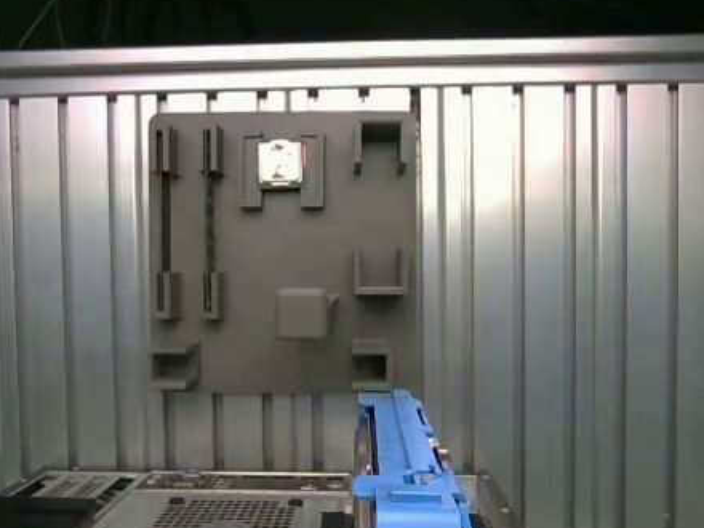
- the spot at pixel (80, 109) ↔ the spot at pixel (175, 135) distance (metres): 0.09
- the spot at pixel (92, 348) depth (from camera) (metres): 0.51
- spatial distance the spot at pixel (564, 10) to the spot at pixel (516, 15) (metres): 0.10
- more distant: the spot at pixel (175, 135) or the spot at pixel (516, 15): spot at pixel (516, 15)
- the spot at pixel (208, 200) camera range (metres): 0.49
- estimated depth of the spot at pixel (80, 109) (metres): 0.51
